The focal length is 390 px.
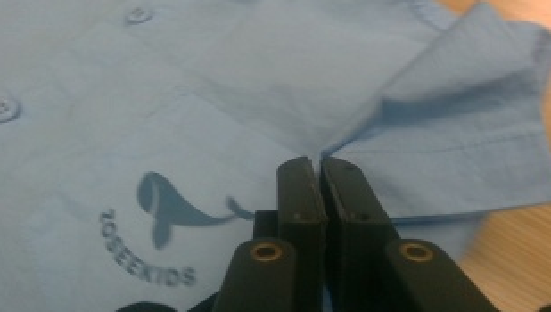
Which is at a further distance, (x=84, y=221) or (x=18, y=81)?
(x=18, y=81)

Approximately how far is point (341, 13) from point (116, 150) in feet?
0.419

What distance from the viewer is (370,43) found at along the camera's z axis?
0.188m

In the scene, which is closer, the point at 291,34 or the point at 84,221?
the point at 84,221

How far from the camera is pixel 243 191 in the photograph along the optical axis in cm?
14.2

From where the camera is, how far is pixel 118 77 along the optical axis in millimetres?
181

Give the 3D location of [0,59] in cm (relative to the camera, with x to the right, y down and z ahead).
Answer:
(-13.3, -4.7, 19.0)

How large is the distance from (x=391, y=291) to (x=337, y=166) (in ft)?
0.148

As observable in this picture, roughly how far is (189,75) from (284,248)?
0.420 feet

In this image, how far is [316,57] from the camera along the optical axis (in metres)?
0.184

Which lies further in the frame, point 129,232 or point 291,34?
point 291,34

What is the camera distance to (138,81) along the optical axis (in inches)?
7.08

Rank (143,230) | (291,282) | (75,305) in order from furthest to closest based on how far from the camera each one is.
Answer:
(143,230) > (75,305) > (291,282)

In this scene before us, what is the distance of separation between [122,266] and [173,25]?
0.411ft

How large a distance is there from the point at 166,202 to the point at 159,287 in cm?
3.4

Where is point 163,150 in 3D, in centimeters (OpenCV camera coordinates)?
(-4.6, -0.2, 16.0)

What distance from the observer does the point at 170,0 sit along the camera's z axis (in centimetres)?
20.6

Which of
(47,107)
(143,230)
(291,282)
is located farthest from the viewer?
(47,107)

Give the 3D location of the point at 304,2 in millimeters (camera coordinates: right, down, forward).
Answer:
(15, -80, 204)

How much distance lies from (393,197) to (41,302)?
125 millimetres

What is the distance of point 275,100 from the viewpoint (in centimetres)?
17.0

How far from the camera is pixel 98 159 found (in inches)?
6.20

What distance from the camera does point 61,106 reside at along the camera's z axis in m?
0.174
